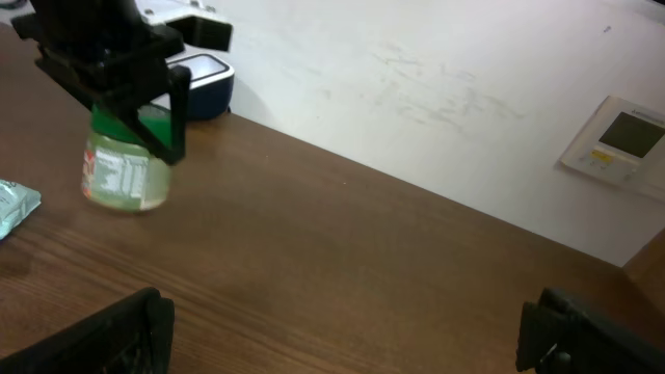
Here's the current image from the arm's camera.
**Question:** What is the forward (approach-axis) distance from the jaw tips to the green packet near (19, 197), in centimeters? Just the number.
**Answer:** 16.5

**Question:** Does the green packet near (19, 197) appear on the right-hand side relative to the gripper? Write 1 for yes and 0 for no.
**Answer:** 0

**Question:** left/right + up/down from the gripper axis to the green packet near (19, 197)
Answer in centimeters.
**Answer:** left by 24.9, then down by 4.9

